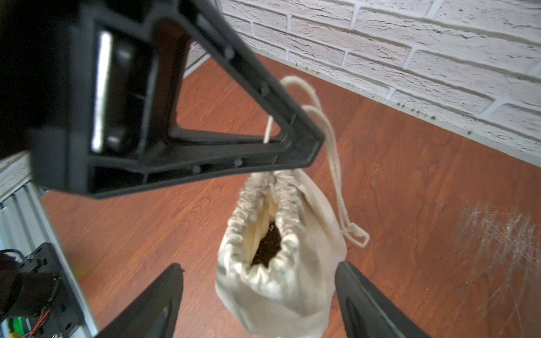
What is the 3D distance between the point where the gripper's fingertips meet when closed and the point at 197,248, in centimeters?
31.5

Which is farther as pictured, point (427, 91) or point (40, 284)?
point (427, 91)

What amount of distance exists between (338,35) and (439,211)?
0.418m

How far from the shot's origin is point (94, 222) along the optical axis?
42.3cm

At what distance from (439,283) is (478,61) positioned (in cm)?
36.7

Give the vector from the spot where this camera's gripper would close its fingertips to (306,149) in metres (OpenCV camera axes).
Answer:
(0.018, -0.057, -0.019)

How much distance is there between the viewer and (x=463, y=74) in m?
0.366

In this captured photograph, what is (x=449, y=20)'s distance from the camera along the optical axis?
33.1 cm

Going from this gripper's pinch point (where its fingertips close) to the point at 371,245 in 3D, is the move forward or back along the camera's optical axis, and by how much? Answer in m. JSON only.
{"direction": "forward", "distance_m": 0.237}

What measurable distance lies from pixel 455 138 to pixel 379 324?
51.5 cm

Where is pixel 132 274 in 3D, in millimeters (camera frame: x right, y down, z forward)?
(-245, 194, 361)

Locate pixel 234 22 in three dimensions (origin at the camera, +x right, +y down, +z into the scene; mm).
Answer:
(-94, -468, 668)

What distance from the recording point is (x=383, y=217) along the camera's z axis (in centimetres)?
35.1

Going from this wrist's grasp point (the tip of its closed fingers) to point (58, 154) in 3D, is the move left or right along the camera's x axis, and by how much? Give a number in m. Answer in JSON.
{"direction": "left", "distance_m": 0.056}

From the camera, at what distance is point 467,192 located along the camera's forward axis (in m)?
0.351

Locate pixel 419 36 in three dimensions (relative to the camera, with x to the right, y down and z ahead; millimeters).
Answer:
(312, -236, 370)

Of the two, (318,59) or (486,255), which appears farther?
(318,59)

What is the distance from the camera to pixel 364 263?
1.053ft

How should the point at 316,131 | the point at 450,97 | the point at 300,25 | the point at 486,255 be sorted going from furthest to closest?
the point at 300,25 → the point at 450,97 → the point at 486,255 → the point at 316,131

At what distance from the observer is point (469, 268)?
11.77 inches

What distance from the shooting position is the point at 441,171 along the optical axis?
375 mm

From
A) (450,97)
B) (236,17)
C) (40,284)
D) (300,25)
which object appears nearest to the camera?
(40,284)

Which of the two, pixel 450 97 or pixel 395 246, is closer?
pixel 395 246

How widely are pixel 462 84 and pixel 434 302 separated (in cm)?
38.2

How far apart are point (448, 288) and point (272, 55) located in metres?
0.674

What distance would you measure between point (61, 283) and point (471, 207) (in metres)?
0.769

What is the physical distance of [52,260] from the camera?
1.258 feet
